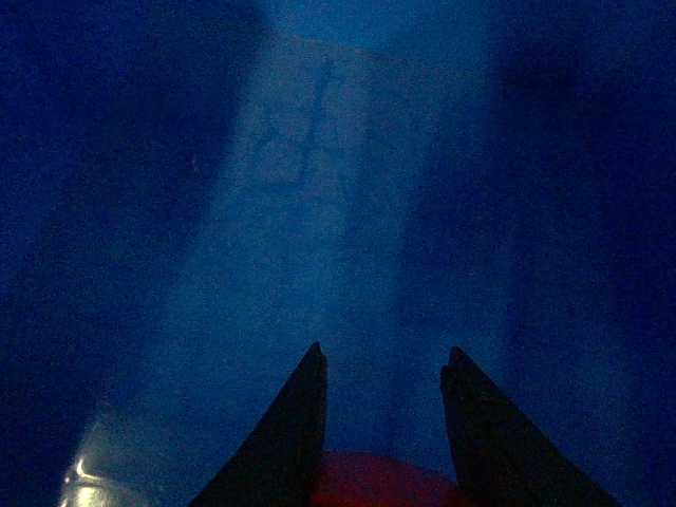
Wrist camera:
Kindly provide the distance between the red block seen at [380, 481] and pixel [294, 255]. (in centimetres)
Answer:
16.8
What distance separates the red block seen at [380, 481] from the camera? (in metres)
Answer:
0.068
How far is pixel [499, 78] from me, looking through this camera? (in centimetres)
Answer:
29.8
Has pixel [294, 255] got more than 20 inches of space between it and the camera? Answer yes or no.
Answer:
no
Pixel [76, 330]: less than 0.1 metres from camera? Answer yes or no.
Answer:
no
